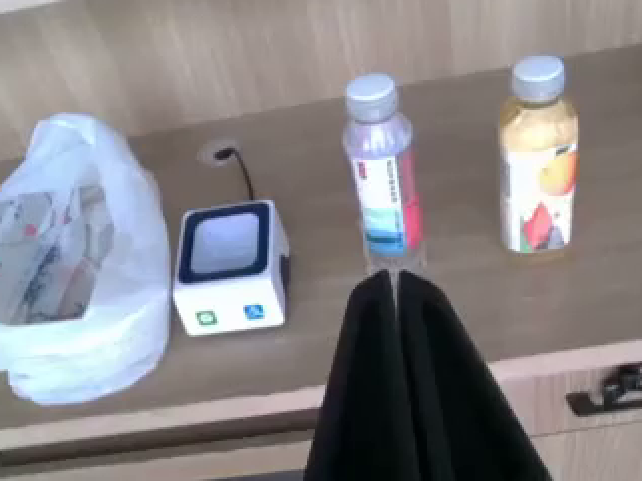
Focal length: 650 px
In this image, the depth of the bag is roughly 71 centimeters.
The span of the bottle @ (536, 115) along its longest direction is 17 centimeters.
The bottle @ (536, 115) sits 51 centimeters from the camera.
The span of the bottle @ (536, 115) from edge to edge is 6 centimeters.
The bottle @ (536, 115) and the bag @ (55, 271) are 52 centimeters apart.
